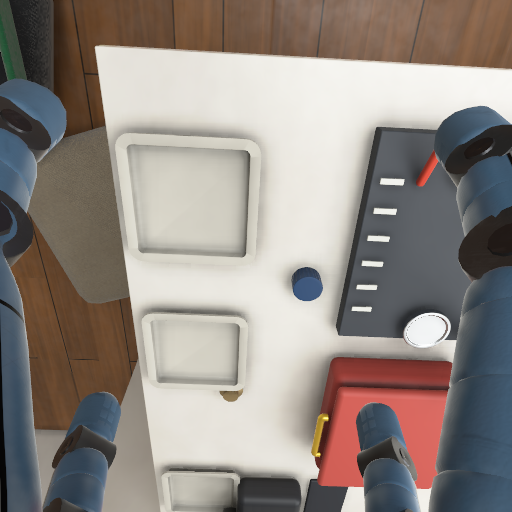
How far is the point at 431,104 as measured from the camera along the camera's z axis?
1.489 ft

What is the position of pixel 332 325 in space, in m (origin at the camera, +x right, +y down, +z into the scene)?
(0.127, 0.115, 0.625)

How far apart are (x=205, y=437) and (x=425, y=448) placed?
417mm

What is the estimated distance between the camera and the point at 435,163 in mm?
437

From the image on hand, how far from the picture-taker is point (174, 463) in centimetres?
81.7

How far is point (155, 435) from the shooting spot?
769 millimetres

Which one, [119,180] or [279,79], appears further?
[119,180]

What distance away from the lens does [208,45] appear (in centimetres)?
110.4

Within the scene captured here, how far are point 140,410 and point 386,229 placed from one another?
1188 mm

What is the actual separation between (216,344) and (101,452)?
1.664 feet

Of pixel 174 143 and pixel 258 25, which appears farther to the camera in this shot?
pixel 258 25

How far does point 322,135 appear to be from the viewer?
0.472 m

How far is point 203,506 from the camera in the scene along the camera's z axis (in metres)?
0.892

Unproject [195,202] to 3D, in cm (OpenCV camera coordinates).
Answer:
(-8.3, -7.3, 51.3)

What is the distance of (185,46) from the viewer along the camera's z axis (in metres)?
1.105

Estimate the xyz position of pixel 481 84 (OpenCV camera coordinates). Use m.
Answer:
(0.266, -0.202, 0.443)

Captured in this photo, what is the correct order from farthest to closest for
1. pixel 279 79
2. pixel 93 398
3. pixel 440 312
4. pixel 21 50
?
pixel 21 50 > pixel 440 312 > pixel 279 79 > pixel 93 398

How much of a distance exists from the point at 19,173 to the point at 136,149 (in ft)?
1.419

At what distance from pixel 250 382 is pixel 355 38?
1001 millimetres

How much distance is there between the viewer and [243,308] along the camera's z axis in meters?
0.607

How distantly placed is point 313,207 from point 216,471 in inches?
25.10

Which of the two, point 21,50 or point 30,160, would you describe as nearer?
point 30,160

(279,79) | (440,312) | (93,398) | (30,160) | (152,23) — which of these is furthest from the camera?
(152,23)
